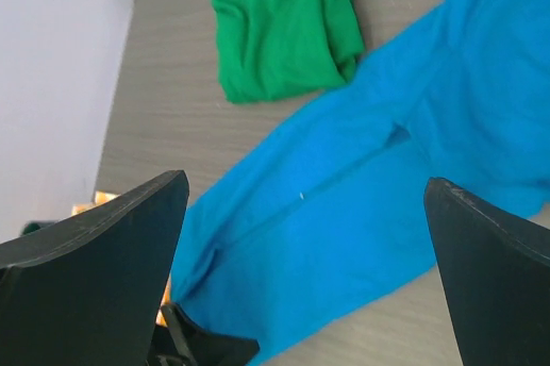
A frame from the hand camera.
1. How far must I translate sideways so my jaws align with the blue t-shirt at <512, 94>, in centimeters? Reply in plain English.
Measured sideways from the fingers, the position of the blue t-shirt at <512, 94> is 17.8 cm right.
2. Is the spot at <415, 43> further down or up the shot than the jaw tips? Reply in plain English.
In the shot, the spot at <415, 43> appears further up.
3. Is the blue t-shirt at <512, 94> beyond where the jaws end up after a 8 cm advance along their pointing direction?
Yes
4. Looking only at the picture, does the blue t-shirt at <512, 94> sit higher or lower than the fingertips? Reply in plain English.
The blue t-shirt at <512, 94> is higher in the picture.
